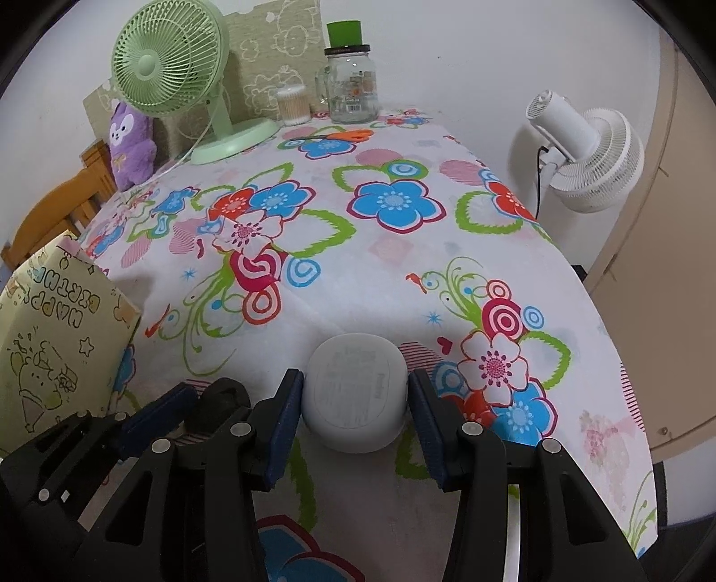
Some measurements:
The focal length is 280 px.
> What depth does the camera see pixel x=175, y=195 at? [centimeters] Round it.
30 centimeters
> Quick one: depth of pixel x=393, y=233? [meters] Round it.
0.20 meters
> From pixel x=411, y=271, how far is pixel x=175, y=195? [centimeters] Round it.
34 centimeters
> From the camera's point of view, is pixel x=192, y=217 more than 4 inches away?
Yes
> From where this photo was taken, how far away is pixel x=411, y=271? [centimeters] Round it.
17 centimeters
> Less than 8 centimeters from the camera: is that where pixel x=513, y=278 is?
No
